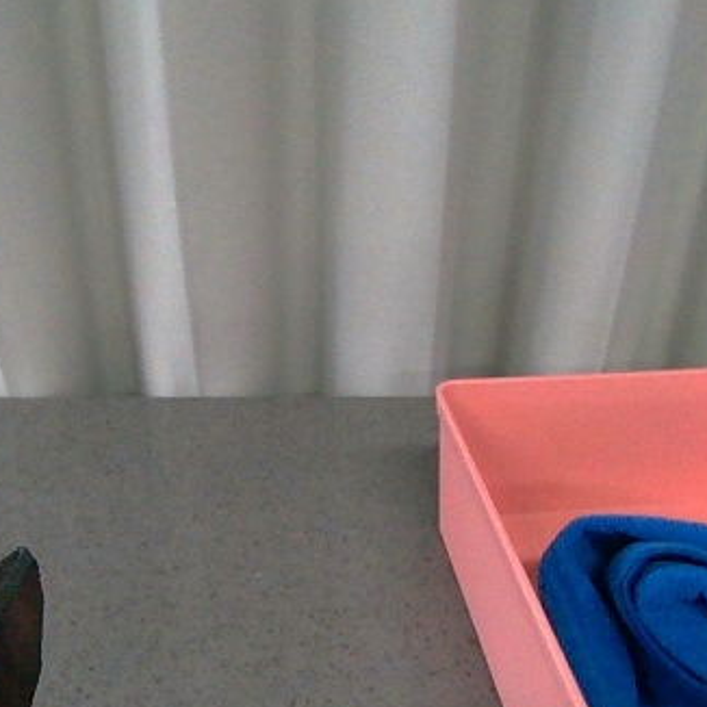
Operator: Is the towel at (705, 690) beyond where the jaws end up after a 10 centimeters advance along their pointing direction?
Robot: yes
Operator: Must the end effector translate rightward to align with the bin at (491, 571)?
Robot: yes
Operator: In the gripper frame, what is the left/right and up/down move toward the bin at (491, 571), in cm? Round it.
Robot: right 8 centimeters / down 23 centimeters
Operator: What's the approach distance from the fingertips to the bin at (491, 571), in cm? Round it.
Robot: 25 centimeters
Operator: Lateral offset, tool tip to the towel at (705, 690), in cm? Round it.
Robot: right 17 centimeters
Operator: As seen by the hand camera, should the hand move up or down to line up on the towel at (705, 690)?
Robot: down
